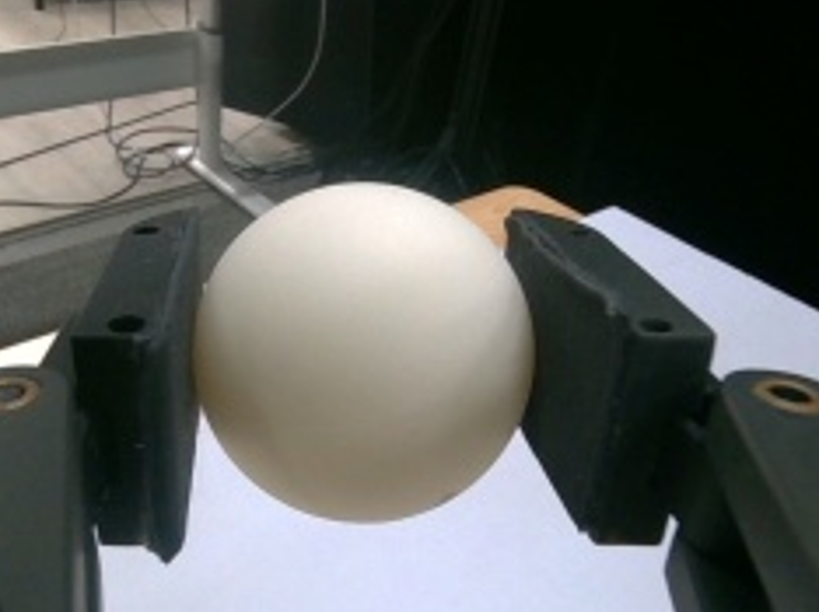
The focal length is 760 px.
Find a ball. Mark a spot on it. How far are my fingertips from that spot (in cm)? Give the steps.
Where the fingertips would meet: at (336, 306), depth ~ 10.8 cm
Ball: at (362, 316), depth ~ 9.5 cm
Ahead = object depth - fingertip depth = 9.5 - 10.8 = -1.3 cm
Right of the fingertips ~ 0.3 cm
Down from the fingertips ~ 0.2 cm
Distance = sqrt(ahead**2 + right**2 + down**2) = sqrt((-1.3)**2 + 0.3**2 + 0.2**2) = 1.3 cm
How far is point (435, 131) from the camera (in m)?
1.797
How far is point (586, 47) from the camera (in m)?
1.460
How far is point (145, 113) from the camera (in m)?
2.508
